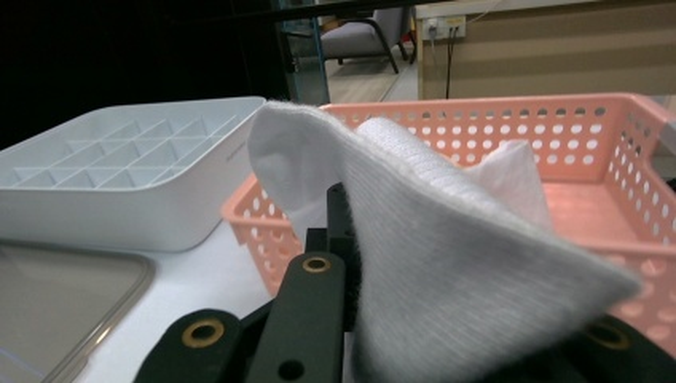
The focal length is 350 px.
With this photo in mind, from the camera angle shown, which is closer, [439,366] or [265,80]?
[439,366]

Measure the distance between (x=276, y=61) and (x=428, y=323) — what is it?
1591 millimetres

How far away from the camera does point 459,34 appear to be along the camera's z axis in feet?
4.548

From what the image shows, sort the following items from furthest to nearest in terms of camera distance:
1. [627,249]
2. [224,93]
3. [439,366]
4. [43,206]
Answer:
[224,93]
[43,206]
[627,249]
[439,366]

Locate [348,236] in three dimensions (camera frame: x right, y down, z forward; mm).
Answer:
(3, 11, 86)

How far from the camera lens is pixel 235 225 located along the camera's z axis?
228mm

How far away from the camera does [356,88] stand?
300.7 centimetres

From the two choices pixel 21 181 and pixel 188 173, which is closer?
pixel 188 173

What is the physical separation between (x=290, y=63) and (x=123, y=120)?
3.902 feet

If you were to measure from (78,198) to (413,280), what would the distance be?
34.6cm

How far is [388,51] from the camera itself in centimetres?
324.0

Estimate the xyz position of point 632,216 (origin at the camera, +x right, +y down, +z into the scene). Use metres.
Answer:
(0.232, 0.019, 0.269)

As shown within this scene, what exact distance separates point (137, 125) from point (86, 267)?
0.934 feet

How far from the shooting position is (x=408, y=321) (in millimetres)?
68

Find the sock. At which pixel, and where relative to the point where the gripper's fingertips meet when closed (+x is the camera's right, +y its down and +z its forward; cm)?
[447,264], offset (1.1, 0.5, -4.8)

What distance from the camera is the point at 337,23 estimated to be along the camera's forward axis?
354.1cm

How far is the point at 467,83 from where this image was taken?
4.898ft

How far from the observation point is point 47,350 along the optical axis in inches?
10.11
